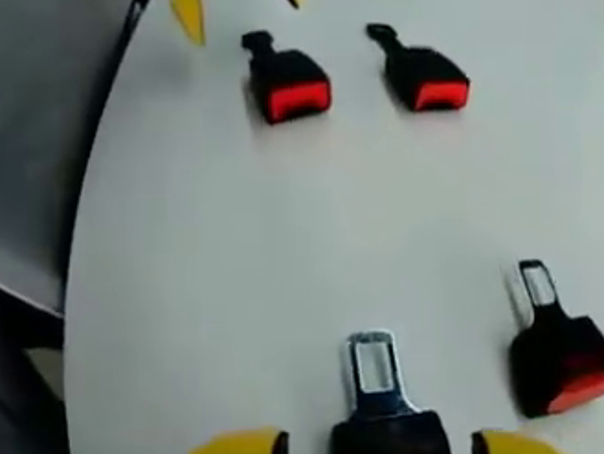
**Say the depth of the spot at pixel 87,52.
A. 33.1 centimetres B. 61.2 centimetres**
A. 33.1 centimetres

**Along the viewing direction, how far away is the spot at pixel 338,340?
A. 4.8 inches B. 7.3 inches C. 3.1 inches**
B. 7.3 inches

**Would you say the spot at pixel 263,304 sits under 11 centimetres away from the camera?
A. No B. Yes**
A. No

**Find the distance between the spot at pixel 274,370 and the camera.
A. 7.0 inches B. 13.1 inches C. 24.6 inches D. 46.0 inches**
A. 7.0 inches

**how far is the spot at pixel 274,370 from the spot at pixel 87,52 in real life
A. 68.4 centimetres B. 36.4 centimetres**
B. 36.4 centimetres

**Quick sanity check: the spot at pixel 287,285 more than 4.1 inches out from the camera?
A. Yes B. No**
A. Yes

